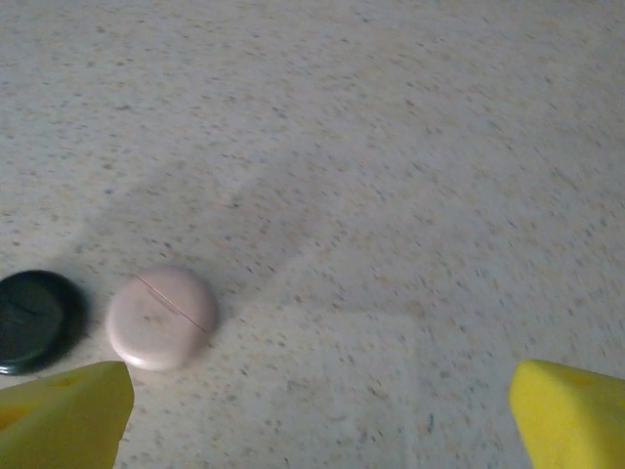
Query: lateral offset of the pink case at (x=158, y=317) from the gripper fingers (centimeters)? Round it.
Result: Left 7 centimeters.
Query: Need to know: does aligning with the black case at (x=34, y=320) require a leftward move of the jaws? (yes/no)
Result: Yes.
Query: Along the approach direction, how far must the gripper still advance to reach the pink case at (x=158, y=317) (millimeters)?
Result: 72 millimeters.
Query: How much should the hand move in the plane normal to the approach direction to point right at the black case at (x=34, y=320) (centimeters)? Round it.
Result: Left 13 centimeters and down 4 centimeters.
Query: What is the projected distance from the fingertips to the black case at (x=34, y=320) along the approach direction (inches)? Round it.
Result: 3 inches.
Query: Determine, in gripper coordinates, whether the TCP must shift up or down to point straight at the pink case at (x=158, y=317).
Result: Down.
